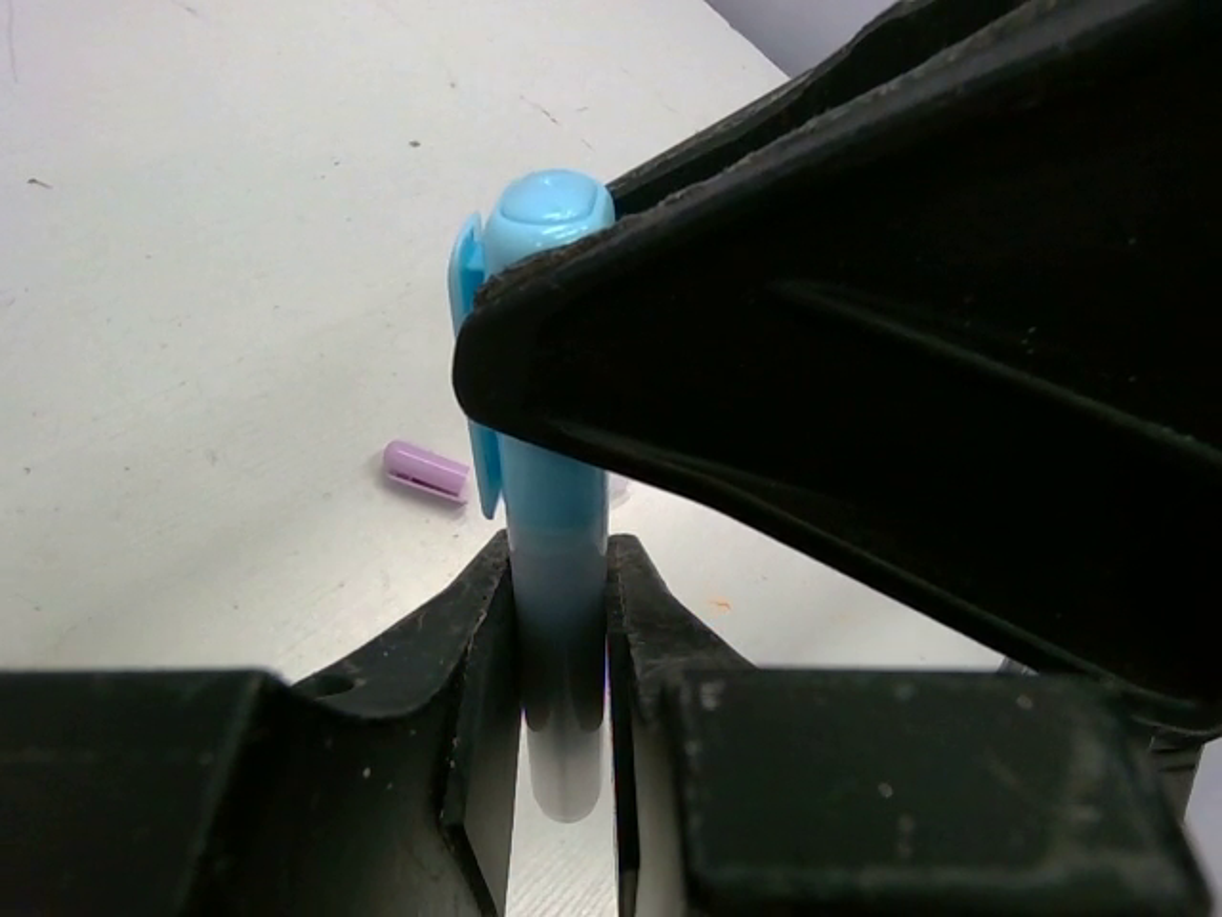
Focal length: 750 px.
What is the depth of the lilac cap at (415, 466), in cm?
34.8
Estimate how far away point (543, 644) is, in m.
0.114
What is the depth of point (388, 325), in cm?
40.6
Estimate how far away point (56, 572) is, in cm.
29.6
